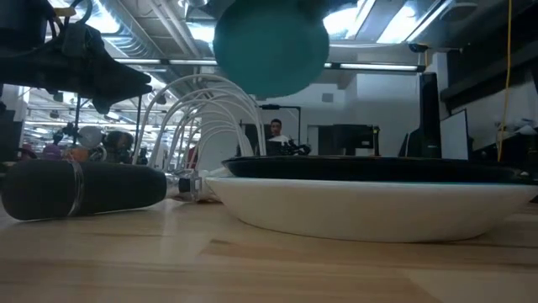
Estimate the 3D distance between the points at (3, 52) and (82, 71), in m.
0.125
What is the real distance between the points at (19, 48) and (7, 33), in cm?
2.9
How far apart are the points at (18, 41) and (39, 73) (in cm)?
7.4
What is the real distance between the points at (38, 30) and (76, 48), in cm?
12.5
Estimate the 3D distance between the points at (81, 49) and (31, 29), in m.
0.124
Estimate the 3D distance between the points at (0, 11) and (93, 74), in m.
0.157
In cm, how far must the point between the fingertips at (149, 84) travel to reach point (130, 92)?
3.5
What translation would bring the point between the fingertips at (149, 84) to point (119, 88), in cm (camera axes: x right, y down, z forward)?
-5.1, 0.7, 0.2
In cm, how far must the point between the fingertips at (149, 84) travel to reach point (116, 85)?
5.3
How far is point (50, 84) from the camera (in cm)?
40.7
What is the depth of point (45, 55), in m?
0.396
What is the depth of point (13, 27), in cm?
38.6
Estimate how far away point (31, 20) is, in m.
0.400
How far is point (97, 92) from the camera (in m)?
0.456
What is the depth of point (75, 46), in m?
0.349
